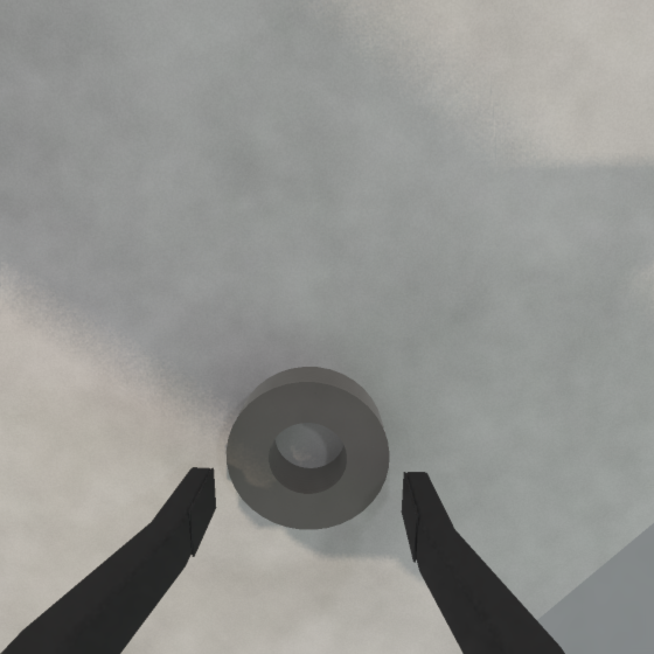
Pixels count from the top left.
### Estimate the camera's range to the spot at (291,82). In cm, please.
14.8 centimeters.

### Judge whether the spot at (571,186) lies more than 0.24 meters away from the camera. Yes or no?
No.

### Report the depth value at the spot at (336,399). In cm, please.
15.5 centimeters.

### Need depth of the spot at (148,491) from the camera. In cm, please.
18.5 centimeters.

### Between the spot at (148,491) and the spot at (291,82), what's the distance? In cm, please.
18.7 centimeters.

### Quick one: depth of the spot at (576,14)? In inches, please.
5.6 inches.

